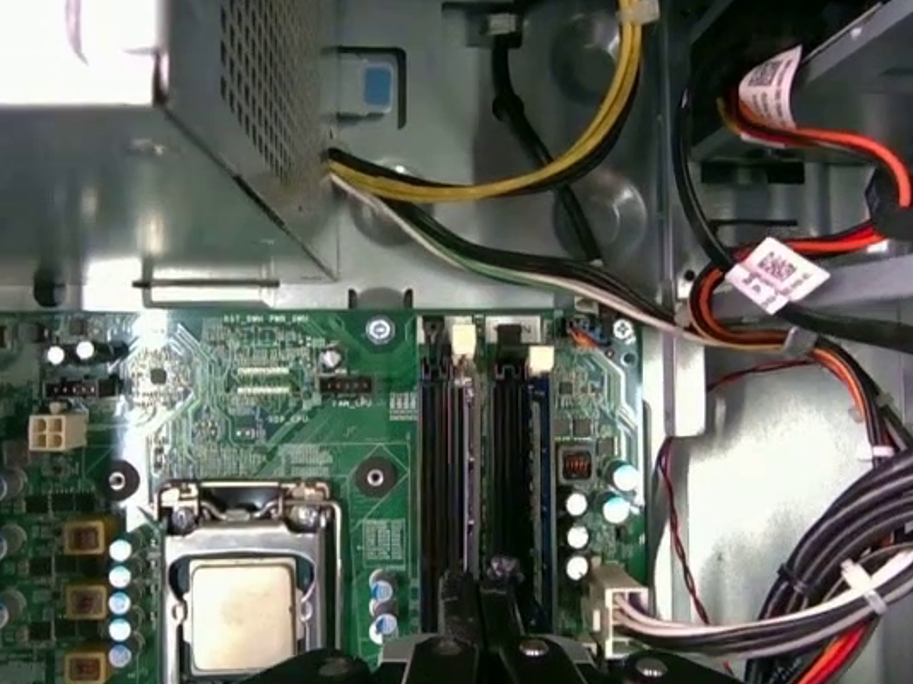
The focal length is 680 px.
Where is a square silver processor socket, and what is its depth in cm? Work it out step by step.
Position in the image: (241, 601)
Edges: (187, 617), (296, 617)
Size in the image = 296 − 187 = 109 px
True size ≈ 3.1 cm
Distance from the camera = focal length × true size / size in the image = 680 × 3.1 / 109 = 19.3 cm
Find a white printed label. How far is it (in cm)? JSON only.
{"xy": [773, 276], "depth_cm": 13.2}
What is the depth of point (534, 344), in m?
0.20
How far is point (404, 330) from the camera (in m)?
0.20
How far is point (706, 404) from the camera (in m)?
0.22
